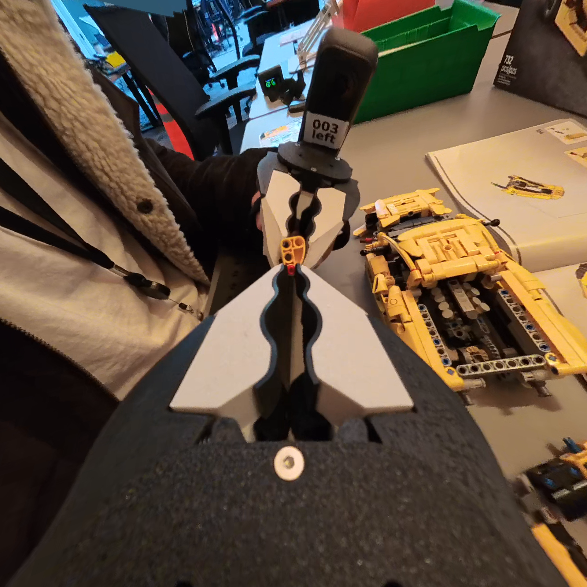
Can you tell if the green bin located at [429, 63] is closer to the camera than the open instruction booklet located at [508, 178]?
Nope
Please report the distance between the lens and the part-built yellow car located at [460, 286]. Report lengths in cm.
Roughly 22.1 cm.
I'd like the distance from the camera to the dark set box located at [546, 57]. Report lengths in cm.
Maybe 37.5 cm.
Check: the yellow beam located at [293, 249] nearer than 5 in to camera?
Nope
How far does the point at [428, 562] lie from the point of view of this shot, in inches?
Its depth is about 1.5 in.
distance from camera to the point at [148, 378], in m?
Its depth is about 0.072 m.
